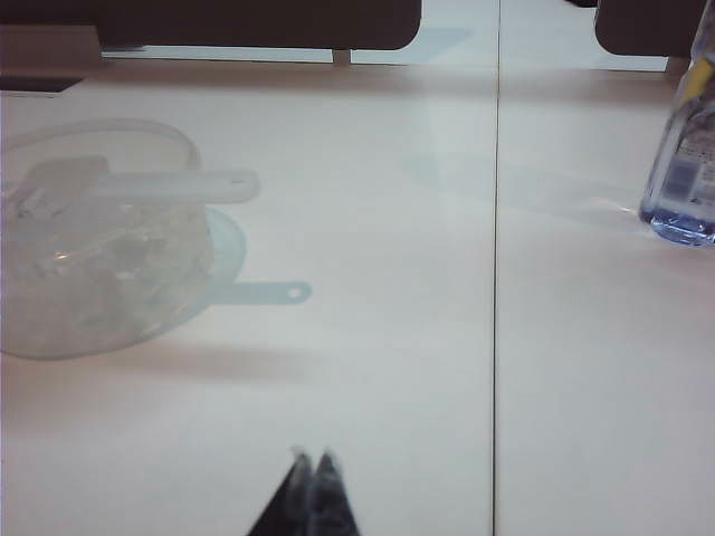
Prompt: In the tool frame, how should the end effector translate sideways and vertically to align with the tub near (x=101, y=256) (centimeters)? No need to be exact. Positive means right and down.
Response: [-13, 5]

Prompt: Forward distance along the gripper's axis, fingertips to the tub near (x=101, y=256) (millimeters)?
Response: 156

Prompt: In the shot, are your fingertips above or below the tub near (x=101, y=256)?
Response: below

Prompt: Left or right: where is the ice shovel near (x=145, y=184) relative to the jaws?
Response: left

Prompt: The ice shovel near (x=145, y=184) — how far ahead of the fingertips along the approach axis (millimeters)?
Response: 195

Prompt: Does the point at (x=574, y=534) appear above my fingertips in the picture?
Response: no

